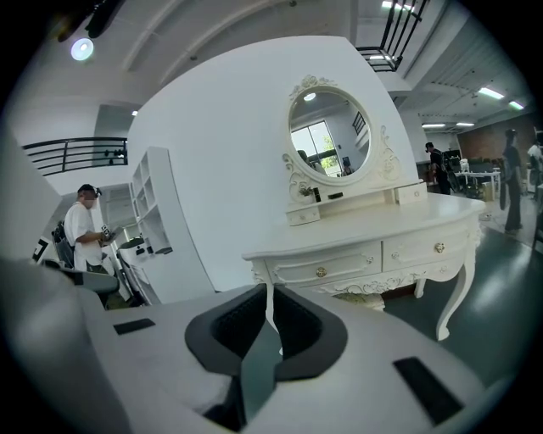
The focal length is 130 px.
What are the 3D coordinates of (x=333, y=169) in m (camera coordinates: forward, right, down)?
(0.660, 0.348, -0.286)

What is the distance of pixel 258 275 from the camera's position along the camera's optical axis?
0.488 meters

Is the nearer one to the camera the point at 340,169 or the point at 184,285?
the point at 340,169

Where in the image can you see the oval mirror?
(329, 136)

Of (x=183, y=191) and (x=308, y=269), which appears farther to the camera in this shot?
(x=183, y=191)

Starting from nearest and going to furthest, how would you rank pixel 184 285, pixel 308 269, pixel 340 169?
pixel 308 269
pixel 340 169
pixel 184 285

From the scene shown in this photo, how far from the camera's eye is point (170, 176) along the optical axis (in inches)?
44.54

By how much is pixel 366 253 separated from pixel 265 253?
330mm

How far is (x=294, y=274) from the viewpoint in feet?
1.355

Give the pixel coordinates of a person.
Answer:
(85,229)

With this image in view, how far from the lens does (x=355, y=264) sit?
1.164 ft

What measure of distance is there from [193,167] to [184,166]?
0.466 ft

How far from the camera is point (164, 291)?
873mm

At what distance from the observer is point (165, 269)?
0.944m

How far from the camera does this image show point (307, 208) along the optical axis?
2.042 feet

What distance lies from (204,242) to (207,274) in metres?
0.423

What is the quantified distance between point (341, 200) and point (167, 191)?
4.984ft

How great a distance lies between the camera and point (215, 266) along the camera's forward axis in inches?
47.78

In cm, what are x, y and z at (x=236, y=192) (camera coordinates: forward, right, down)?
(92.3, -26.5, -19.7)
